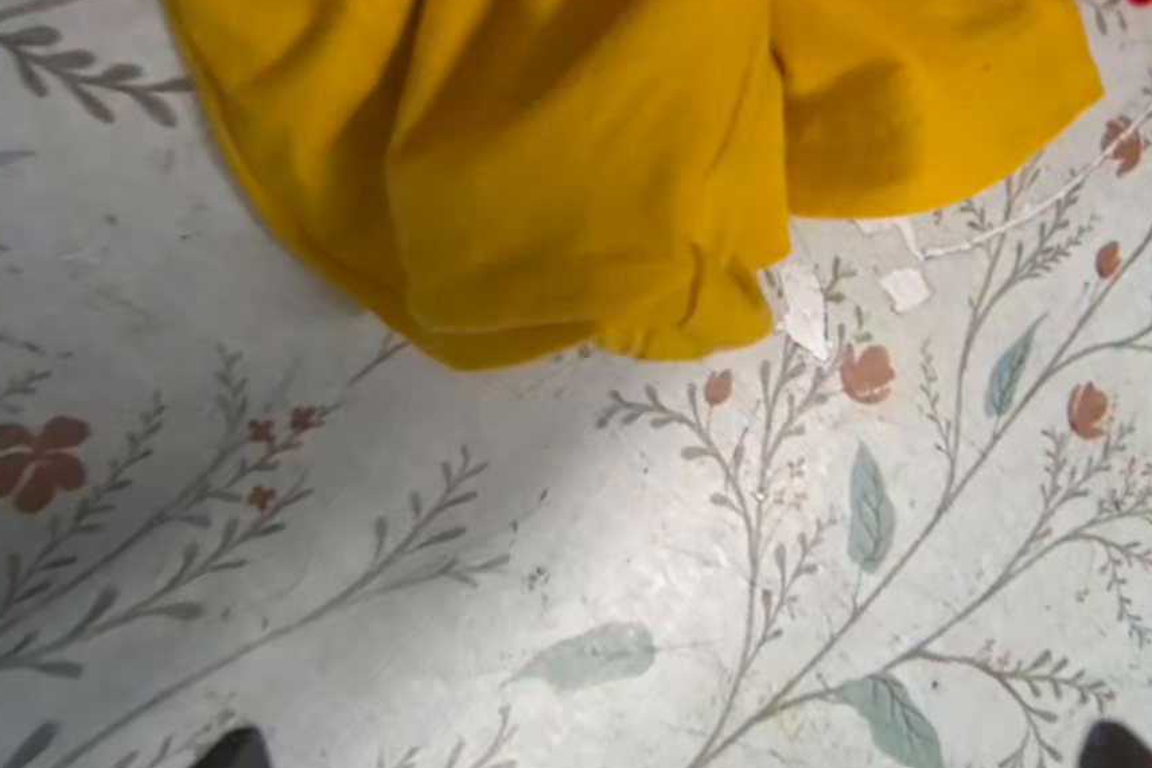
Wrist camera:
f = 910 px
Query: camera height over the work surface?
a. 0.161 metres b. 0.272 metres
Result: a.
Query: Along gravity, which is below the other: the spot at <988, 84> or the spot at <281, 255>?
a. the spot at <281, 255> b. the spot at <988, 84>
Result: a.
